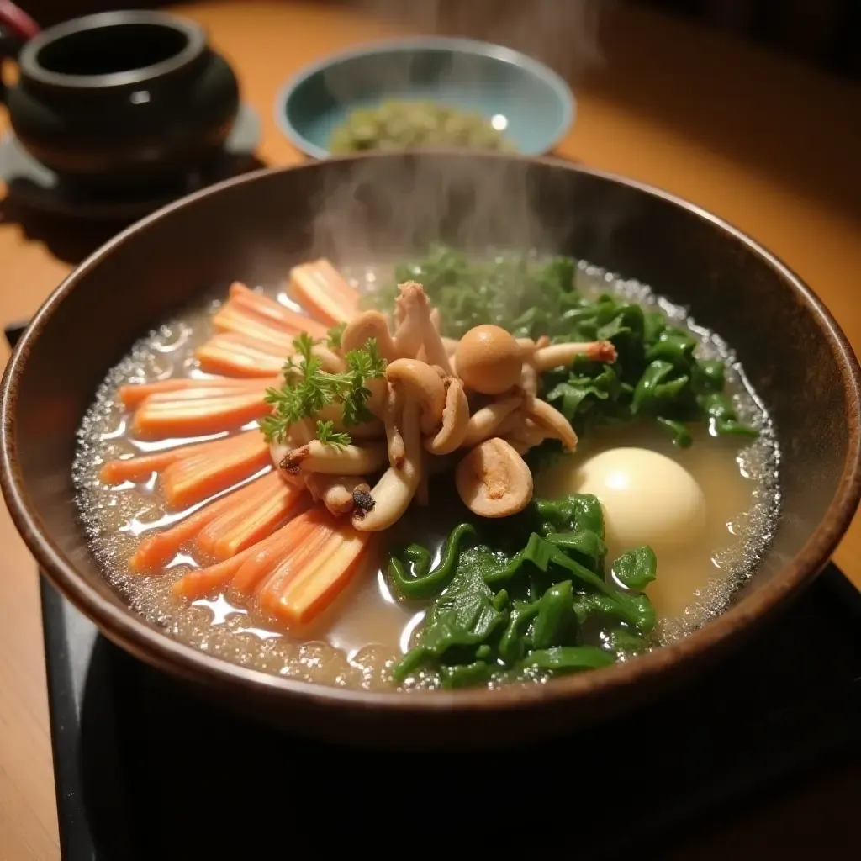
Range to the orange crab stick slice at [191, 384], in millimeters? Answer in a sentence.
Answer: From the viewpoint of this photo, the orange crab stick slice at [191, 384] is 346 millimeters away.
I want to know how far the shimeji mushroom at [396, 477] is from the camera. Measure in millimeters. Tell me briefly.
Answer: The shimeji mushroom at [396, 477] sits 299 millimeters from the camera.
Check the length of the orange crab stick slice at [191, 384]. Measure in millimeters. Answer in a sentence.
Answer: The estimated length of the orange crab stick slice at [191, 384] is 43 millimeters.
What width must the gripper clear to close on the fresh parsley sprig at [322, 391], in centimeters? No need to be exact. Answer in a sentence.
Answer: To fit around the fresh parsley sprig at [322, 391], the fingers should spread 3 centimeters.
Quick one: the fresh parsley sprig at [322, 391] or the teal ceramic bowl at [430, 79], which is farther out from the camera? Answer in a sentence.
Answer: Checking the teal ceramic bowl at [430, 79] against the fresh parsley sprig at [322, 391], the farther from the camera turns out to be the teal ceramic bowl.
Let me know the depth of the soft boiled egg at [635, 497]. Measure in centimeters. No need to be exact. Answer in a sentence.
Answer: The soft boiled egg at [635, 497] appears at a camera distance of 31 centimeters.
